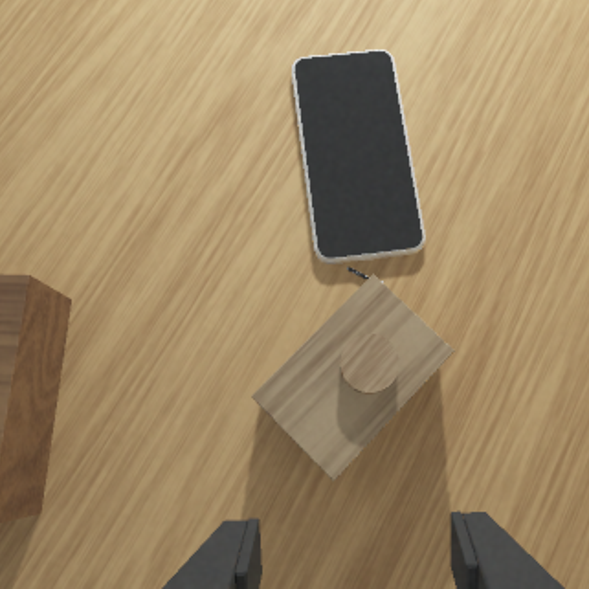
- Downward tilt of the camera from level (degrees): 77
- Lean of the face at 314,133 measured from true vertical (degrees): 90
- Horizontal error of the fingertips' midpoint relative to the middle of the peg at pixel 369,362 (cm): 6.3
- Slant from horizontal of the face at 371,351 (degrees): 0
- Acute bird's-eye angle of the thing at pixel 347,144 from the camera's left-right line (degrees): 83
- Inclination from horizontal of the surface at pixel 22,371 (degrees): 89
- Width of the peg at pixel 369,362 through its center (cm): 3.0
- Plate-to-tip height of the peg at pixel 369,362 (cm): 1.0
